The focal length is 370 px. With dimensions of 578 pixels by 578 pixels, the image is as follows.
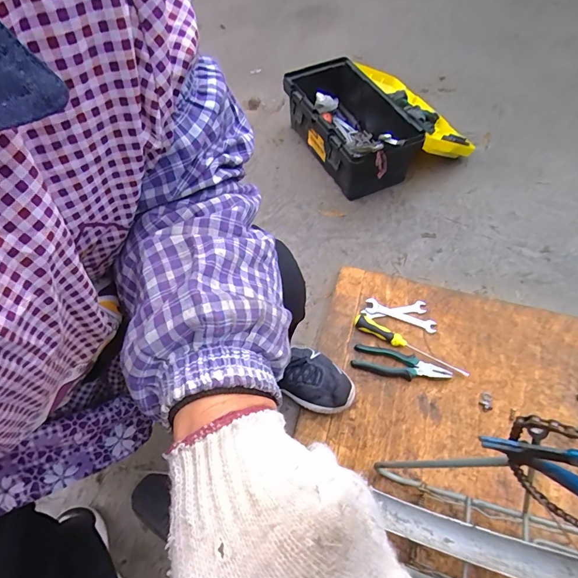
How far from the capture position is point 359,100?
1.141 meters

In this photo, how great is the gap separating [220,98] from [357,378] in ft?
2.061

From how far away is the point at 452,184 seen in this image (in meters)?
1.112

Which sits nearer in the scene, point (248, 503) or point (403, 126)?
point (248, 503)

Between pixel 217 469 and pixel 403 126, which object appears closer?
pixel 217 469

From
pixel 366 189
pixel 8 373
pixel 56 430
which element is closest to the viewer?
pixel 8 373

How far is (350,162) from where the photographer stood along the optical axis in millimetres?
937

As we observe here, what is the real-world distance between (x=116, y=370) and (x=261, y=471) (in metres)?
0.342

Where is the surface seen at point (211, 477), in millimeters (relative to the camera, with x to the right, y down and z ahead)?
(-35, 87, 171)

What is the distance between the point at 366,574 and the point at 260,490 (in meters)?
0.052

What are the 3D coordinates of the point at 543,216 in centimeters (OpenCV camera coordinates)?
(69.1, -19.9, 100.7)

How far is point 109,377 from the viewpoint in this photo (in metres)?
0.451

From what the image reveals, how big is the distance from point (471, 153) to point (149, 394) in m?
1.209

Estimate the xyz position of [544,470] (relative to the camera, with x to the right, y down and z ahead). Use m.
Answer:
(0.250, 0.177, 0.362)

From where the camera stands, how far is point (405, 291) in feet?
2.878

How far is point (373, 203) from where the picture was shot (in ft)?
3.406

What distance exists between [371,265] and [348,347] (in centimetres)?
25.0

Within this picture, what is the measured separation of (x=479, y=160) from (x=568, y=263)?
1.377ft

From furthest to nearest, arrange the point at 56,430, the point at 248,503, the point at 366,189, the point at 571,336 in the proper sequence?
the point at 366,189
the point at 571,336
the point at 56,430
the point at 248,503

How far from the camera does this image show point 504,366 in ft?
2.535

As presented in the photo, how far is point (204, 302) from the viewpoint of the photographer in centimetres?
20.3

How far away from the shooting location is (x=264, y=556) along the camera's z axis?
14.8cm

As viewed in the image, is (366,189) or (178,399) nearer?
(178,399)
